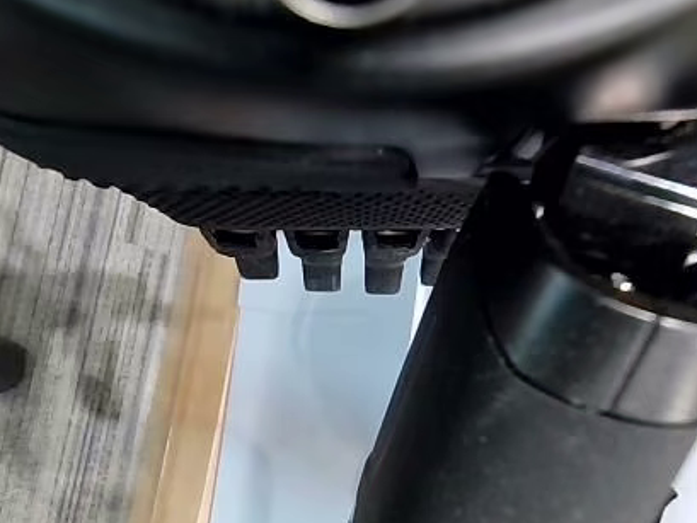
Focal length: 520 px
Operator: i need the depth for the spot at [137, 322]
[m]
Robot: 0.632
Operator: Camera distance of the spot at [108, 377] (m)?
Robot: 0.608
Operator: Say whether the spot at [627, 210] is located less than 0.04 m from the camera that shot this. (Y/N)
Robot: N
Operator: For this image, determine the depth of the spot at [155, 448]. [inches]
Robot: 24.8
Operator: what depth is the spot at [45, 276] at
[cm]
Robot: 58.2
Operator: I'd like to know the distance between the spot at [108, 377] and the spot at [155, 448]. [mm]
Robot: 108
